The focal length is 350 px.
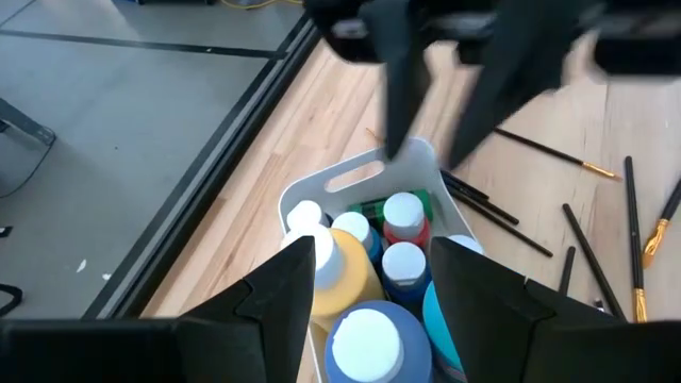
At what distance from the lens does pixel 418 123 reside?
1.333 feet

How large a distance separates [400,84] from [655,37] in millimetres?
103

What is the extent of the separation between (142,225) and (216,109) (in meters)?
0.746

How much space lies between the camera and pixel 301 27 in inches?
85.66

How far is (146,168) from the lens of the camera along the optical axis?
1.804 metres

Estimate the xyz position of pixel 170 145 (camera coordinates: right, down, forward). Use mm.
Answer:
(-937, -268, 1861)

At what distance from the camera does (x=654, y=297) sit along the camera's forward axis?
10.18 inches

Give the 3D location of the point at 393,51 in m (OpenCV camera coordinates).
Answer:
(0.025, -0.072, 0.173)

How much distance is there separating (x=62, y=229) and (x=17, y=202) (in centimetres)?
46.7

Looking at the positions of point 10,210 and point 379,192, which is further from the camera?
point 10,210

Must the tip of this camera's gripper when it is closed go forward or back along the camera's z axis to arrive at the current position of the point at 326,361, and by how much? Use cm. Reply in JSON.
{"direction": "forward", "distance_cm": 5.1}

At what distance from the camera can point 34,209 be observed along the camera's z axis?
1831 mm

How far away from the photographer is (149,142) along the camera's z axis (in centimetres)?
191.5

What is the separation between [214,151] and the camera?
1.745 m

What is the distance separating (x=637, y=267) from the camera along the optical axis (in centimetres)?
26.9

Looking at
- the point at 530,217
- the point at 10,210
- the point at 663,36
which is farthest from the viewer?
the point at 10,210

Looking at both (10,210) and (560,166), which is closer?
(560,166)

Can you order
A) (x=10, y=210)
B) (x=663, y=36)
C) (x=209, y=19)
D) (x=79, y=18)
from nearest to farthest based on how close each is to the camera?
(x=663, y=36) < (x=10, y=210) < (x=209, y=19) < (x=79, y=18)

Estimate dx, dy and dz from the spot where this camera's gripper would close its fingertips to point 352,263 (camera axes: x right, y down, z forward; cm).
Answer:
(-0.5, 1.7, 7.1)

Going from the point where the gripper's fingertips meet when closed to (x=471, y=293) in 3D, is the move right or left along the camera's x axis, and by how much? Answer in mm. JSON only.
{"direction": "right", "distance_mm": 19}

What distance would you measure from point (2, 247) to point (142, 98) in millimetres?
1082

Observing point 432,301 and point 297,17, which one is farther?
point 297,17

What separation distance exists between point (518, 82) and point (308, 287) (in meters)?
0.137

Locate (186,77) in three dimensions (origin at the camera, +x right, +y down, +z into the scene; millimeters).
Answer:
(-1000, -751, 2186)

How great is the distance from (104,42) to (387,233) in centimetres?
340.6

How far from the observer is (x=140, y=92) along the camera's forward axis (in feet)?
7.280

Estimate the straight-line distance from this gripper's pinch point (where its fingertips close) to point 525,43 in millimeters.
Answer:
107
